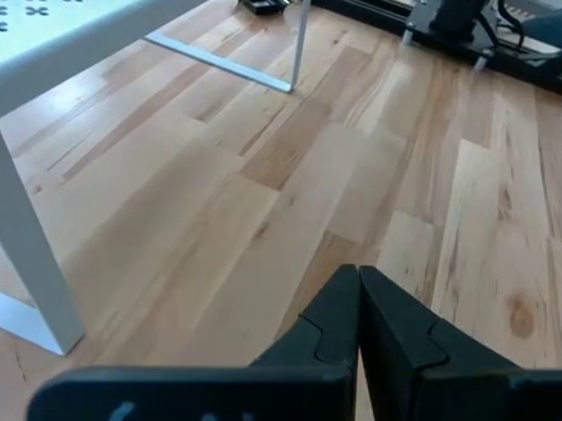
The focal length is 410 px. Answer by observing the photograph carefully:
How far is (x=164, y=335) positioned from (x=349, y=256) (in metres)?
0.13

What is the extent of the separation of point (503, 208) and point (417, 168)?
3.33 inches

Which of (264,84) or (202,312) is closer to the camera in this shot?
(202,312)

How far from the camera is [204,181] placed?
0.32 metres

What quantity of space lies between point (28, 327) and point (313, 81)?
340mm

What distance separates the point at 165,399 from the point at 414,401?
4.1cm

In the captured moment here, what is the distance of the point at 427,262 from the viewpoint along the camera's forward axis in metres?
0.29

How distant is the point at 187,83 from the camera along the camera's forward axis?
40.5cm

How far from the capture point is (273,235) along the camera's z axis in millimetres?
288

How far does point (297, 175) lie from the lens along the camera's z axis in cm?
33.4

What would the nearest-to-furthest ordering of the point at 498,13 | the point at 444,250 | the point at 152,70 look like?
the point at 444,250 < the point at 152,70 < the point at 498,13

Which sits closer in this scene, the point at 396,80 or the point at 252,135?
the point at 252,135

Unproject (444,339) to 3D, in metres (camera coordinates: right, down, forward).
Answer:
(0.027, 0.021, 0.064)

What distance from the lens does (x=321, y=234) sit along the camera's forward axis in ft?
0.97

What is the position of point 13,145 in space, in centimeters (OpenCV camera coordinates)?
(-19.3, -4.7, 31.6)

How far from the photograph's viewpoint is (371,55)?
50.7 centimetres

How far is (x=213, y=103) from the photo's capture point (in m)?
0.39

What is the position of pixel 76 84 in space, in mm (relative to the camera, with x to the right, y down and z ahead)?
(-177, -111, 377)

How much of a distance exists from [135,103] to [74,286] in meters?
0.19

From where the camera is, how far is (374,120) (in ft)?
1.33

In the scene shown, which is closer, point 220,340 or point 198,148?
point 220,340

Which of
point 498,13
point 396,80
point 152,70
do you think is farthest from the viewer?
point 498,13

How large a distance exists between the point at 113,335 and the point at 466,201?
0.29 metres
